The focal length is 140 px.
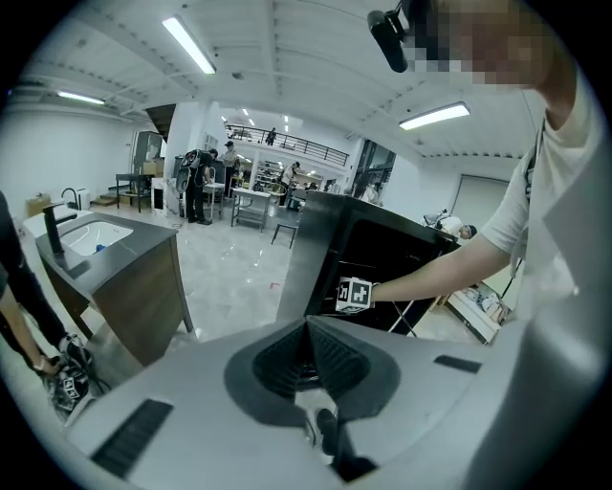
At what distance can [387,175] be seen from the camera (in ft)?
12.143

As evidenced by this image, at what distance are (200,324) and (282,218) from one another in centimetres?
304.8

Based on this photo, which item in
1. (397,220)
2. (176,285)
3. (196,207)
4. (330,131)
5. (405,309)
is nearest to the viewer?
(397,220)

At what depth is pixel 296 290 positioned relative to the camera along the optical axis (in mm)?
453

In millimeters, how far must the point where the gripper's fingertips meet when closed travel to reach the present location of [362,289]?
262

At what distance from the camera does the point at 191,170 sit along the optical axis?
1.945 metres

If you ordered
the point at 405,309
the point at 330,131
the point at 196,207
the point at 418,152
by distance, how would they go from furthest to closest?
the point at 330,131 > the point at 418,152 > the point at 196,207 > the point at 405,309

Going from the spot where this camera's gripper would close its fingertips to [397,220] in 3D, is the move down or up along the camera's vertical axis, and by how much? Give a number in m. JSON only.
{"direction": "up", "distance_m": 0.106}

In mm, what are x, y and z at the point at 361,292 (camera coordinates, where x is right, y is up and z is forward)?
(137, -115, 326)

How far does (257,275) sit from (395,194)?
4095mm

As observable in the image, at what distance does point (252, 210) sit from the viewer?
2.936 m

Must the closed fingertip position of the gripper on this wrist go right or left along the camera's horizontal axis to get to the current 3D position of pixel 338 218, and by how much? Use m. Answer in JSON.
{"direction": "right", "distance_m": 0.055}

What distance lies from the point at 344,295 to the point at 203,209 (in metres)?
3.115

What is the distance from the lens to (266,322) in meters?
1.123

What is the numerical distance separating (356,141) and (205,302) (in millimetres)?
5181

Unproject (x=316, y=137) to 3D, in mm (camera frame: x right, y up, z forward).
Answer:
(325, 3252, 3757)

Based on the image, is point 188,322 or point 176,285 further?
point 188,322

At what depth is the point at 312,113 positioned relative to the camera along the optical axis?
7.983ft

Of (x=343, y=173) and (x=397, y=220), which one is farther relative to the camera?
(x=343, y=173)

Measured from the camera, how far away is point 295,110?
2.427 m

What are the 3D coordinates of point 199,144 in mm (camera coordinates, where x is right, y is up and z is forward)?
(-2250, 2129, 2287)

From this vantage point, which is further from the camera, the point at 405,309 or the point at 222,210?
the point at 222,210

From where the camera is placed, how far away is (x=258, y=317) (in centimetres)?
114.1

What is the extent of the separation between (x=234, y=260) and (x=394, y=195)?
167.27 inches

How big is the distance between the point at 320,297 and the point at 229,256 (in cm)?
186.8

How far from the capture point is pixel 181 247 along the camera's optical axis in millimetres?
1654

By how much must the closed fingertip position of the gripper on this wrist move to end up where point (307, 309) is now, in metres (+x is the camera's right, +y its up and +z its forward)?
(-0.003, -0.108, 0.232)
